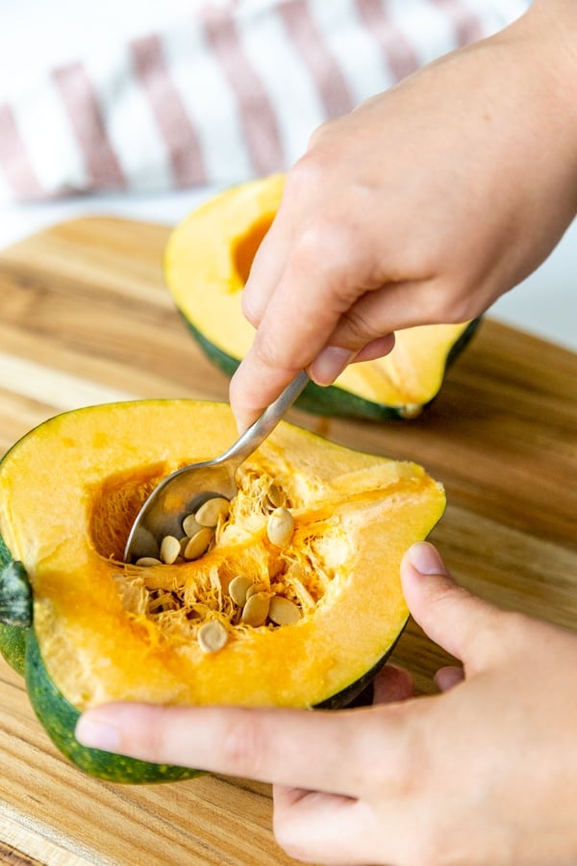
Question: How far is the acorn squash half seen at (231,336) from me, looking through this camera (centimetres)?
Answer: ~51.8 centimetres.

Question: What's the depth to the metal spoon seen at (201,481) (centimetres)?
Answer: ~43.7 centimetres.

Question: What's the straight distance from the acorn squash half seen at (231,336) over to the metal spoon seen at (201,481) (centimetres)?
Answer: ~9.4 centimetres.

